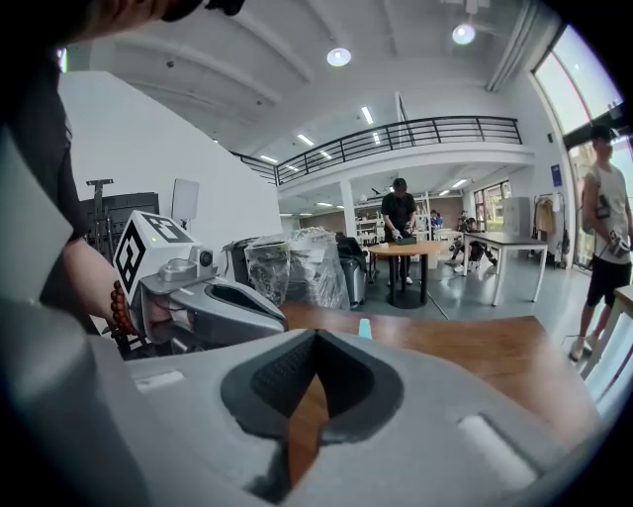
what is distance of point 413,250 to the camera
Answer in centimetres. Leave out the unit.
142.6
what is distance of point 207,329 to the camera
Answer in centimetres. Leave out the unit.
9.0
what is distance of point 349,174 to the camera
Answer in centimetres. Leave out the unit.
347.4
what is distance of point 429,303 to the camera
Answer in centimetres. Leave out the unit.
156.3
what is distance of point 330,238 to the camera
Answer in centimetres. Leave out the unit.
113.3
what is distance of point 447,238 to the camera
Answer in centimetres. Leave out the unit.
361.1
